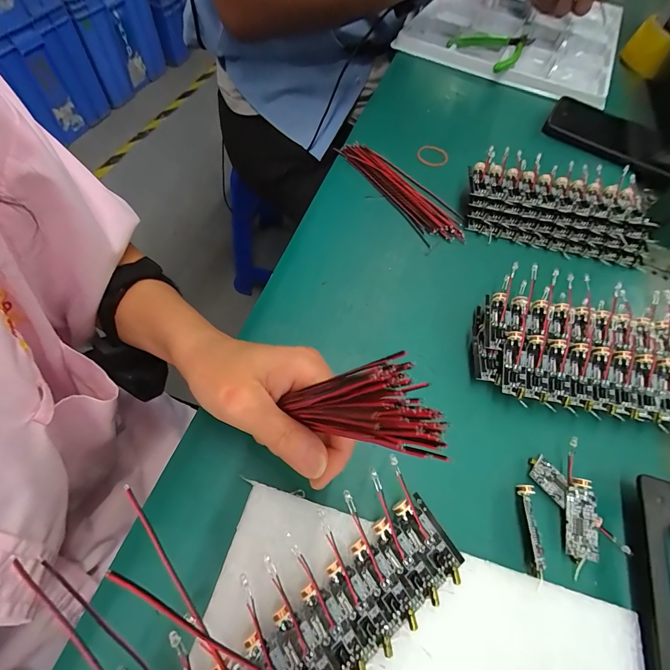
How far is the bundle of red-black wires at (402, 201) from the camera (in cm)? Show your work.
Opposite edges: (356, 143), (450, 241)
Actual size ≈ 13.0 cm
Apparent size = √((450 − 356)² + (241 − 143)²) = 136 px
Focal length ≈ 330 px
Depth = focal length × actual size / apparent size = 330 × 13.0 / 136 = 31.5 cm
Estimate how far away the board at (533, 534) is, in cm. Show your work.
Opposite edges: (518, 484), (542, 582)
Actual size ≈ 5.8 cm
Apparent size = √((542 − 518)² + (582 − 484)²) = 101 px
Depth = focal length × actual size / apparent size = 330 × 5.8 / 101 = 19.0 cm
